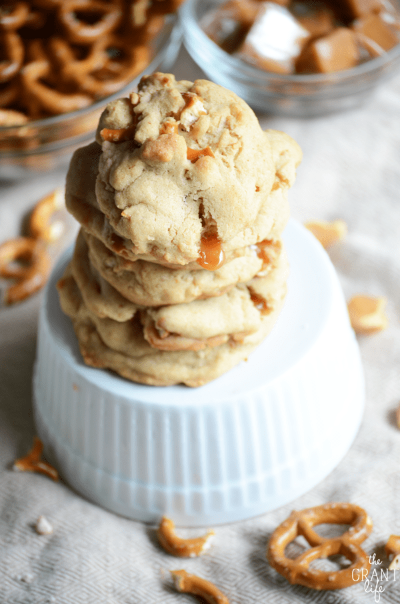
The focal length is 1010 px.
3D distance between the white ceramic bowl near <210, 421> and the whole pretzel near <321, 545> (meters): 0.07
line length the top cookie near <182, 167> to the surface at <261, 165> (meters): 0.03
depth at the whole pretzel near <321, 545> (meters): 0.40
